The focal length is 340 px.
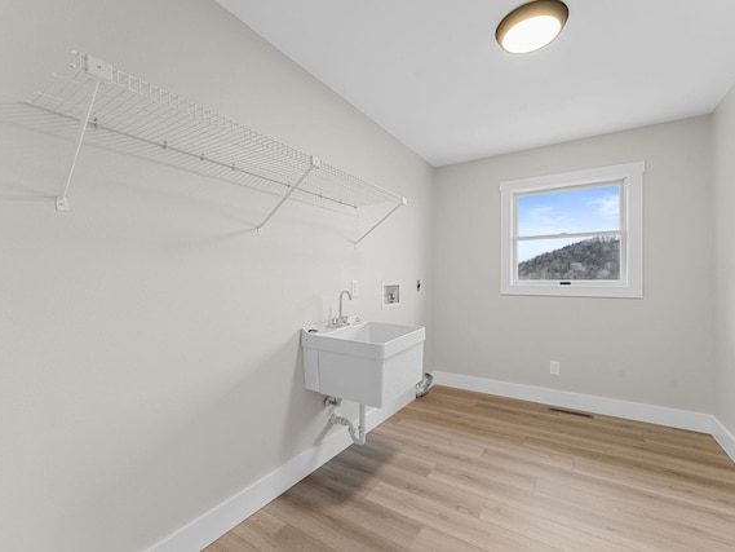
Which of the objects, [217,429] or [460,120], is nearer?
[217,429]

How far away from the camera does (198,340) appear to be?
1.46 meters

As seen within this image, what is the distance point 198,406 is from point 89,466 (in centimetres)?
39

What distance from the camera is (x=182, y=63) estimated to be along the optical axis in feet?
4.54

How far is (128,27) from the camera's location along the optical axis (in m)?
1.22

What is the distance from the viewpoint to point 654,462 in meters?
2.18

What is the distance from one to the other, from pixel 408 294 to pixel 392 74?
1804 mm

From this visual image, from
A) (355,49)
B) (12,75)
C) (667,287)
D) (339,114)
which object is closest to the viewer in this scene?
(12,75)

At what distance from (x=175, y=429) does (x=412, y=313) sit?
2.25 metres

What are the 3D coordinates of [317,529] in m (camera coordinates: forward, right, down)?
(1.58, -0.23, 1.18)

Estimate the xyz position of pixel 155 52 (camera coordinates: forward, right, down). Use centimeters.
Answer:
(130, -81, -85)

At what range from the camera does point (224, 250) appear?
1.56 m

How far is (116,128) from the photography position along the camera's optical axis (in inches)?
44.8

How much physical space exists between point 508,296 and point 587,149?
1433mm

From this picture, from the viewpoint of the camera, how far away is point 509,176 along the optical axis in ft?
10.8

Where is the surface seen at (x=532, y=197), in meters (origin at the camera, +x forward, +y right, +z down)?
(3.30, 1.59, -0.76)

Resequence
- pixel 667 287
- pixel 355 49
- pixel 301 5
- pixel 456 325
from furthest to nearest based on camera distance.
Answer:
pixel 456 325, pixel 667 287, pixel 355 49, pixel 301 5

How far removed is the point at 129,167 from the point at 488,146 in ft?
9.33

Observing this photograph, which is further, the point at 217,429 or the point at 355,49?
the point at 355,49

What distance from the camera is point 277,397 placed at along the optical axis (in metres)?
1.83

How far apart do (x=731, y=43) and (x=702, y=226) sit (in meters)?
1.32

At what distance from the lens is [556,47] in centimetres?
180
